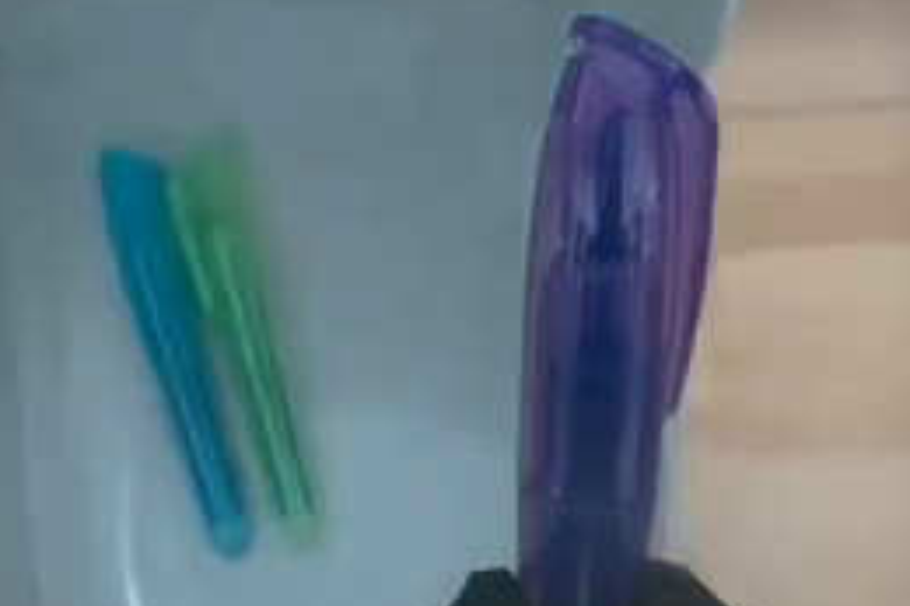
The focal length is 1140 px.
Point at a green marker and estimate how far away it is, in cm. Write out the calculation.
Location: (211, 201)
Endpoints: (201, 143), (280, 527)
Span in pixels = sqrt((280 - 201)^2 + (527 - 143)^2) = 392 px
Actual span: about 8.5 cm
Depth = focal length * actual span / span in pixels = 1140 * 8.5 / 392 = 24.7 cm
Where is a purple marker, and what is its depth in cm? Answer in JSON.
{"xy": [624, 176], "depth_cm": 9.3}
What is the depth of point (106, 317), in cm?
24.6
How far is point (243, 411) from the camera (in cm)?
25.0
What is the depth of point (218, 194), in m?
0.241
